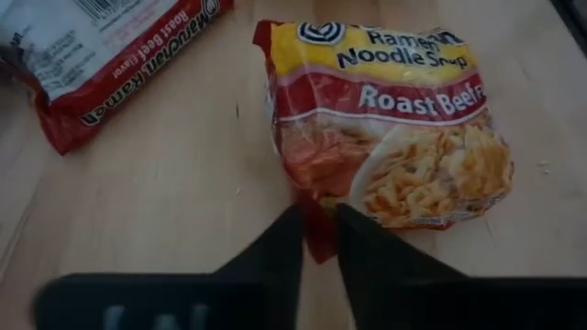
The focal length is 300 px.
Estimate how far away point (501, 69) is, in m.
0.21
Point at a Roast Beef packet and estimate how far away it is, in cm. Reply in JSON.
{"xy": [385, 128], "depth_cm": 11.0}
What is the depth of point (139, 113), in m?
0.16
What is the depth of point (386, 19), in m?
0.22
